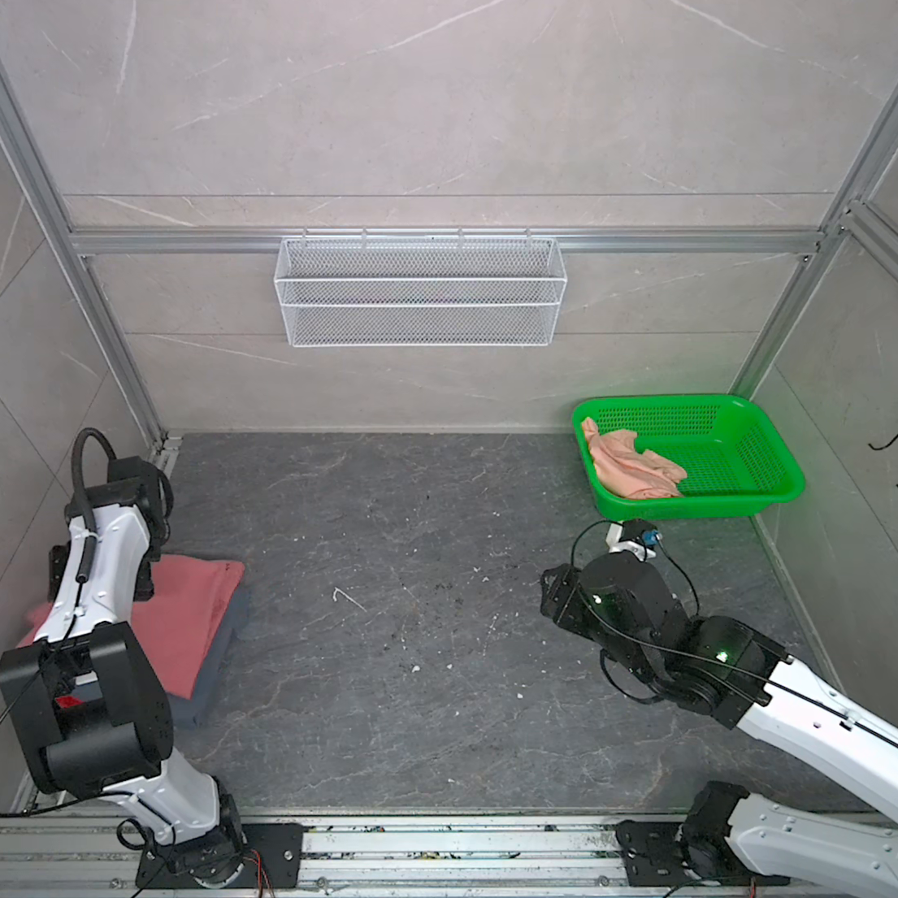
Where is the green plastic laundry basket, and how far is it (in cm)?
(652, 457), 115.4 cm
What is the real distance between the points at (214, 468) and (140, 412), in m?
0.202
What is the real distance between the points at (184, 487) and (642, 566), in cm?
89.1
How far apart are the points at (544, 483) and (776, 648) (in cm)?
66.4
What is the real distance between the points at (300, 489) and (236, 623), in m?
0.298
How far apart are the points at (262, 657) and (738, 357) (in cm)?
100.7
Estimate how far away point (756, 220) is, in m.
0.931
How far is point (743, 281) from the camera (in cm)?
101.0
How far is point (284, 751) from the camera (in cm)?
83.6
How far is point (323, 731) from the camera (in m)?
0.851
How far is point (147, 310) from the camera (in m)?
1.053
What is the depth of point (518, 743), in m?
0.840
